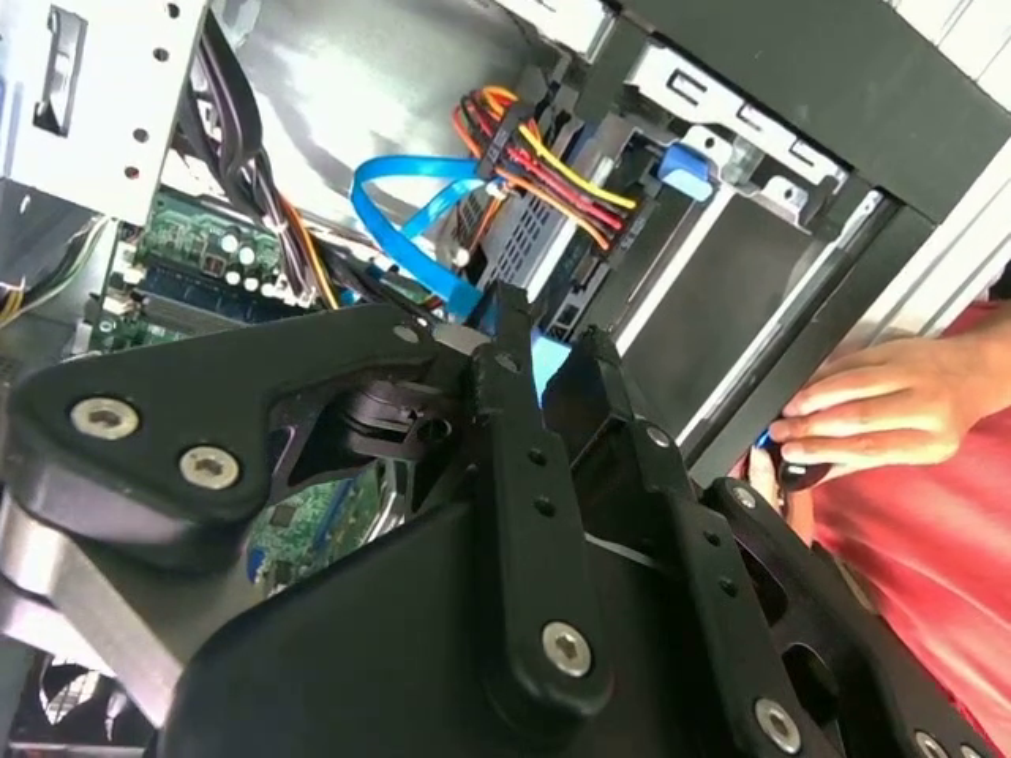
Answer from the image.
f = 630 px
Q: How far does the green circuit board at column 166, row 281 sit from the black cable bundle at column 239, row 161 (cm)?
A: 12.0 cm
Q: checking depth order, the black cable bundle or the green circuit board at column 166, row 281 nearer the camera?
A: The black cable bundle
